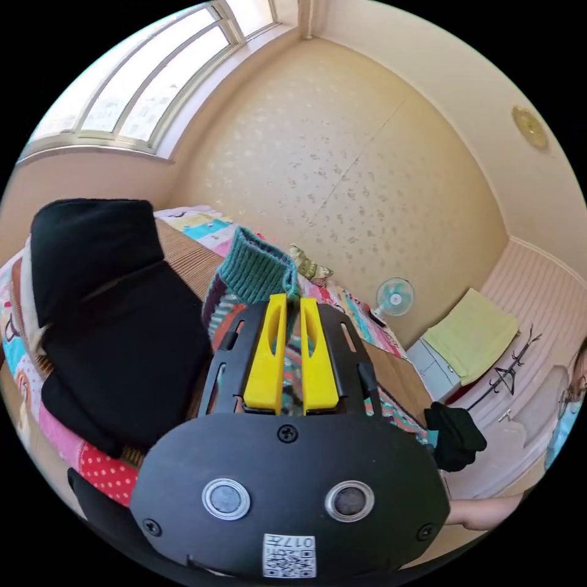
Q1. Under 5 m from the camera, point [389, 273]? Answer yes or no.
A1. Yes

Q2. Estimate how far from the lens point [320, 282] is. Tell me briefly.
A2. Point [320, 282] has a depth from the camera of 1.79 m.

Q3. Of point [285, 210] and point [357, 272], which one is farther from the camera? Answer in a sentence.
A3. Given point [357, 272] and point [285, 210], the farther one from the lens is point [357, 272].

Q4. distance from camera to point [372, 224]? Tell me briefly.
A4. Looking through the camera, point [372, 224] is about 1.81 m away.

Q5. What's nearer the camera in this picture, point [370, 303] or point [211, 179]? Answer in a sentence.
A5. When point [370, 303] and point [211, 179] are compared by distance to the camera, the closer is point [211, 179].

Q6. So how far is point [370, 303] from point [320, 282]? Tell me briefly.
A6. The 3D distance between point [370, 303] and point [320, 282] comes to 0.93 m.

